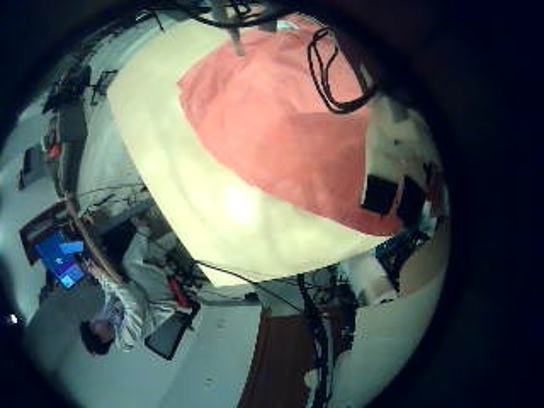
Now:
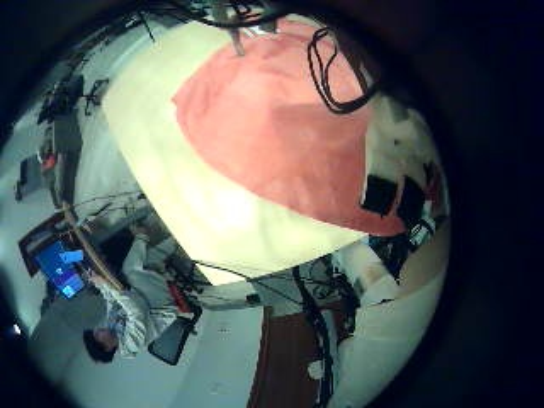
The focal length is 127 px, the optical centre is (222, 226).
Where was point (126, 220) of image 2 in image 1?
[128, 212]
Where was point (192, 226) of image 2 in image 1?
[195, 223]
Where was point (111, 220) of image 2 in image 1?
[113, 211]
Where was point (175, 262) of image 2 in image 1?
[176, 257]
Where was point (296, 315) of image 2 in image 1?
[295, 317]
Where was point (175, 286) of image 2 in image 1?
[175, 281]
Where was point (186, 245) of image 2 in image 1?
[187, 242]
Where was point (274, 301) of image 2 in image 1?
[273, 303]
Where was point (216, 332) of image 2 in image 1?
[213, 328]
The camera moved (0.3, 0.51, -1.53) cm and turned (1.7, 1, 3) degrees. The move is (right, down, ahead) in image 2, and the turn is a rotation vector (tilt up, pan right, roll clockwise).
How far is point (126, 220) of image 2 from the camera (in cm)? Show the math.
Match in image 1: (128, 212)
Lens distortion: too large to triangulate
Depth by eye ≈ 90.7 cm
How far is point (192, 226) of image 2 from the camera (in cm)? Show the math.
Match in image 1: (195, 223)
Lens distortion: small
Corrected for the turn = (195, 223) rotated by (-1.7, -1, -3) degrees = (193, 228)
Shift in y = 228 − 226 = 2 px, too small to triangulate
Depth by eye ≈ 31.2 cm
